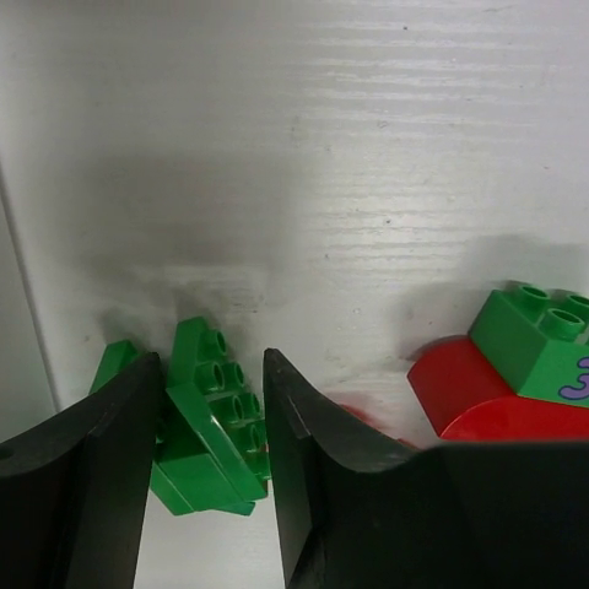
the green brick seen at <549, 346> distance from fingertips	9.4 cm
